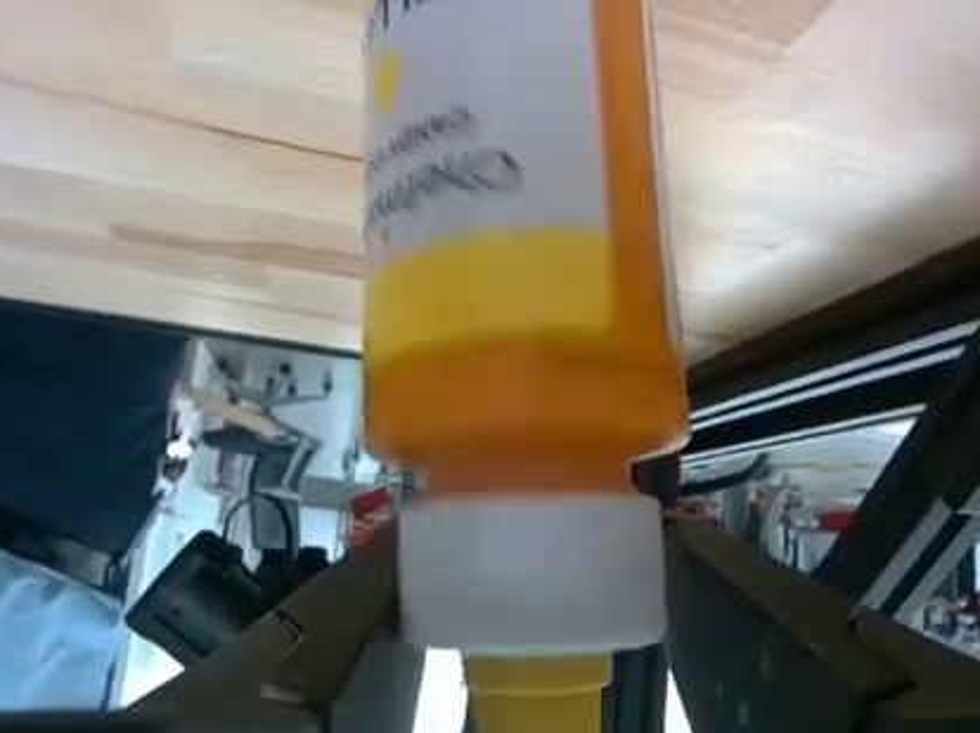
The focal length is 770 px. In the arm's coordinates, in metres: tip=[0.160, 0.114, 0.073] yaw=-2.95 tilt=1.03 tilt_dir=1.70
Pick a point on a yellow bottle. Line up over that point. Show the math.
Yellow bottle: pixel (512, 308)
Where the gripper would land: (605, 11)
Gap right in the image ≈ -0.010 m
Gap up in the image ≈ 0.031 m, after correcting for the viewing angle (in raw pixels, the point is below the landing spot)
Image right, in the arm's axes = (cos(yaw), sin(yaw)) = (cos(-2.95), sin(-2.95)) = (-0.982, -0.190)
Image up, in the arm's axes = (-sin(yaw), cos(yaw)) = (0.190, -0.982)
Move = gap right · image right + gap up · image up = -0.010 · (-0.982, -0.190) + 0.031 · (0.190, -0.982) = (0.016, -0.029) m
New position = tip + move = (0.160, 0.114) + (0.016, -0.029) = (0.176, 0.085) m
Length of the move = √(0.016² + (-0.029)²) = 0.033 m
Already lined up (within 0.02 m)? 0.033 ≥ 0.02, so no
